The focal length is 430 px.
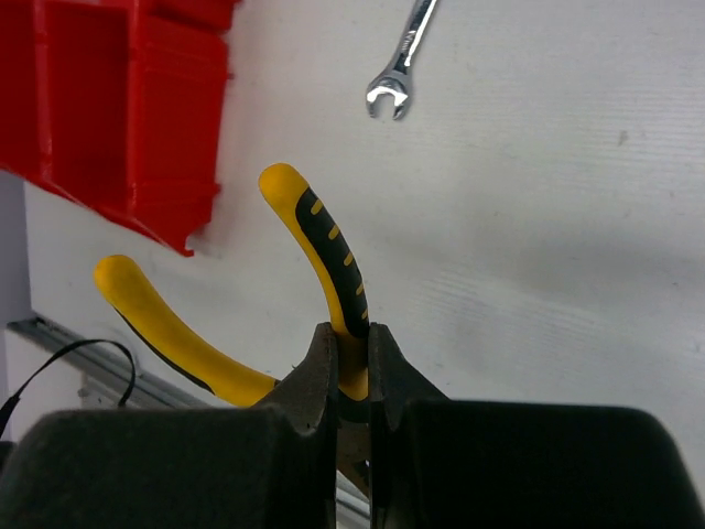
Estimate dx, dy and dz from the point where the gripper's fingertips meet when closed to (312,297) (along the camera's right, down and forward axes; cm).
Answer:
(-3.2, -0.1, 17.9)

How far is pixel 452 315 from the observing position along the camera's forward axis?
0.896 feet

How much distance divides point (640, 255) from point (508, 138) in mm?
92

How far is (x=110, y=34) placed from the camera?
0.346m

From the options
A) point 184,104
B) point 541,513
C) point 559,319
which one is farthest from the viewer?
point 184,104

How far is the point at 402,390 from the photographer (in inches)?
3.43

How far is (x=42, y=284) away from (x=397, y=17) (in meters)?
0.541

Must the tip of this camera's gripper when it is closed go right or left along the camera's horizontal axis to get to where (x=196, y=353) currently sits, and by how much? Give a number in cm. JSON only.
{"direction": "left", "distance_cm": 5.3}

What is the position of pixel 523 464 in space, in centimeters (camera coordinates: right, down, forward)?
(1.2, 1.4, 3.2)

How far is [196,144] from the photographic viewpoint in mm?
331

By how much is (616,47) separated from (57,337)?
641 millimetres

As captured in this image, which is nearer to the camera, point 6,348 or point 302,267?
point 302,267

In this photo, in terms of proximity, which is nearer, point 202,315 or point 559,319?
point 559,319

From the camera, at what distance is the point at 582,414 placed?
0.112 feet

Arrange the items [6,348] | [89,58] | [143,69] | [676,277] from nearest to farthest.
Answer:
[676,277] < [143,69] < [89,58] < [6,348]

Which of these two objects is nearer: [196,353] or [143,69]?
[196,353]

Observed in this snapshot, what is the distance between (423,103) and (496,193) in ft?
0.235

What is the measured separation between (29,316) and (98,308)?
0.677 feet

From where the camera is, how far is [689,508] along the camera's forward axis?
0.030 metres

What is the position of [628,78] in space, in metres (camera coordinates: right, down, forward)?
(0.133, -0.092, 0.210)

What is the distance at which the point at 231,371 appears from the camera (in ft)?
0.491

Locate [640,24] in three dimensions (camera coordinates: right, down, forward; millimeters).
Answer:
(135, -116, 205)

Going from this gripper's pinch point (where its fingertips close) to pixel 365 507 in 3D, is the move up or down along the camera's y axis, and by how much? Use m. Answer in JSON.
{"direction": "down", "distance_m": 0.163}

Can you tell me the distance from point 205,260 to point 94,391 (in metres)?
0.252

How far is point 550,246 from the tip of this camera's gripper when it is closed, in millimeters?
145

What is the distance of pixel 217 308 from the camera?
1.255ft

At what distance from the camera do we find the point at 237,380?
0.148 metres
